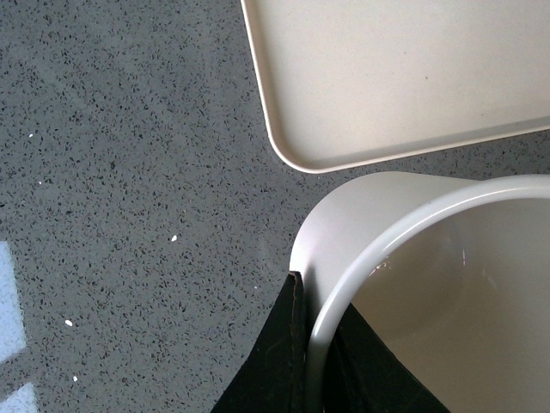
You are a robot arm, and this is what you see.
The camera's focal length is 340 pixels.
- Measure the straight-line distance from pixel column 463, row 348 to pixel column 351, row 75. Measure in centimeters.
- Just about 20.1 centimeters.
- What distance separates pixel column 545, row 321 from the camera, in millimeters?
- Around 123 millimeters.
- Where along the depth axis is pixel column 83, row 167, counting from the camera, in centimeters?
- I'd estimate 24.1 centimeters.
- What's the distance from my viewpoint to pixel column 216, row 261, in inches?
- Somewhere near 9.7 inches.
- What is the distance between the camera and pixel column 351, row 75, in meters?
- 0.261 meters or so.
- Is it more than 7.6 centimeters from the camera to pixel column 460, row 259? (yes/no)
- yes
